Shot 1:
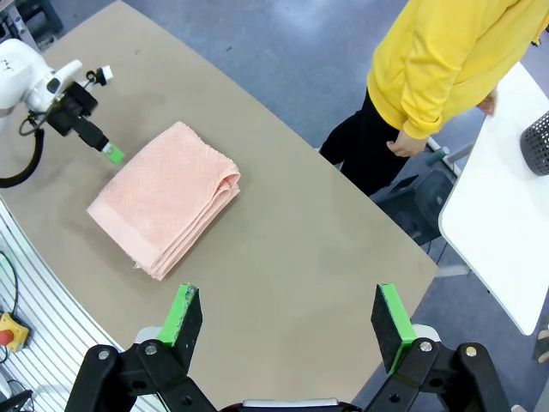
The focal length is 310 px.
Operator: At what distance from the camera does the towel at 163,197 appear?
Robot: roughly 0.55 m
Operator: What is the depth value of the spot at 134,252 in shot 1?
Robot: roughly 0.52 m
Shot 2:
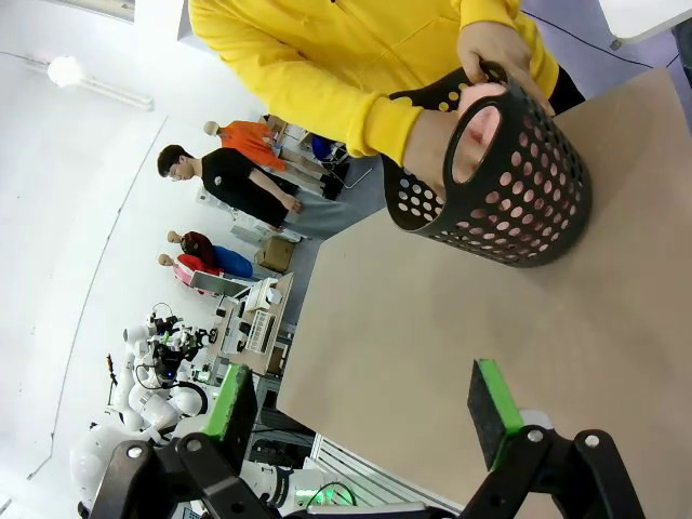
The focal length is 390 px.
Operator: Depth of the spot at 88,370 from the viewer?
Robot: roughly 3.40 m
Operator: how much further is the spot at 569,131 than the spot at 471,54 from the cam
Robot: roughly 0.09 m
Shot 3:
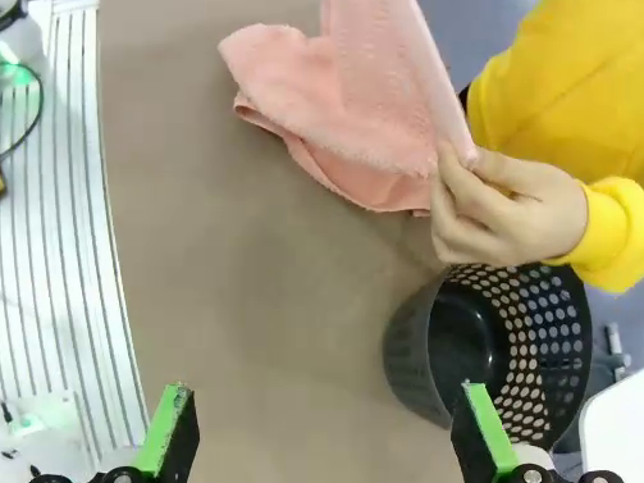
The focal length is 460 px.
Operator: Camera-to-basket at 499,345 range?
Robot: roughly 0.66 m
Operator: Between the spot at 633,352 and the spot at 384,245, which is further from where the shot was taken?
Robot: the spot at 633,352
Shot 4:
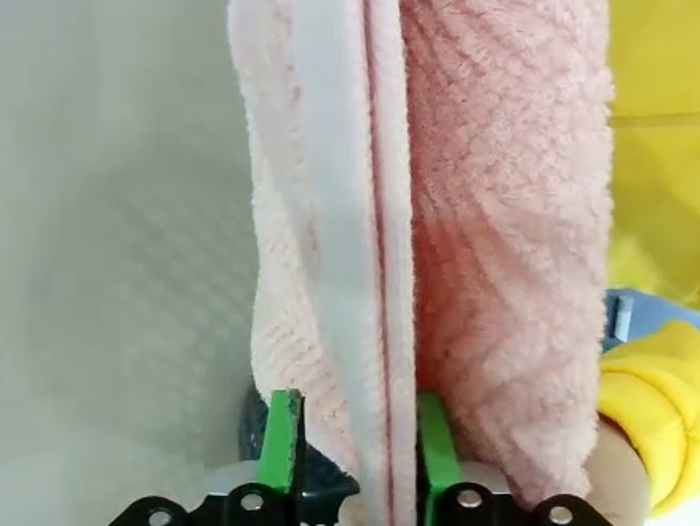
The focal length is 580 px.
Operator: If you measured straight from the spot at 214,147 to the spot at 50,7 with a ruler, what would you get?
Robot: roughly 0.19 m
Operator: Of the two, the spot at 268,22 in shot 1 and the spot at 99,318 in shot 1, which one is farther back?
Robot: the spot at 268,22 in shot 1
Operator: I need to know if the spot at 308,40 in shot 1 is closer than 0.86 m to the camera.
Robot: no
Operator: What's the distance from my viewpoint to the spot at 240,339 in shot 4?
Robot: roughly 0.53 m
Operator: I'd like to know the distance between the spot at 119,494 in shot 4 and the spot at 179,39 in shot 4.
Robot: roughly 0.44 m
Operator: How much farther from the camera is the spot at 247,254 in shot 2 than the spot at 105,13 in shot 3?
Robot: 3.69 m
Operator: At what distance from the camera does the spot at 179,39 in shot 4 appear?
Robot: roughly 0.46 m
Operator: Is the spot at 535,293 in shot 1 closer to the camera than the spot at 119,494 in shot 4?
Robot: no
